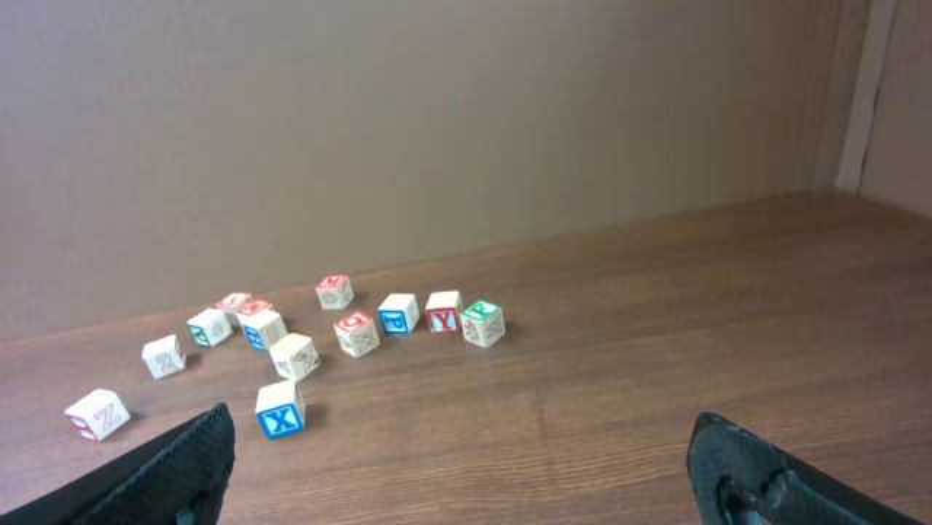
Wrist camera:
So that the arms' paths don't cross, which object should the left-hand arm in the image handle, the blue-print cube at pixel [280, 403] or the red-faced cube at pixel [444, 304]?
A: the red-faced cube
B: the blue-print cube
B
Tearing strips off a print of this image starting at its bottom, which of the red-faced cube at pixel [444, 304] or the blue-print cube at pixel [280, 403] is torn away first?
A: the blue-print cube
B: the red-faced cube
A
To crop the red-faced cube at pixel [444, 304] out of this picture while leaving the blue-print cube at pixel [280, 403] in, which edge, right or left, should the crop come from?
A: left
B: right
B
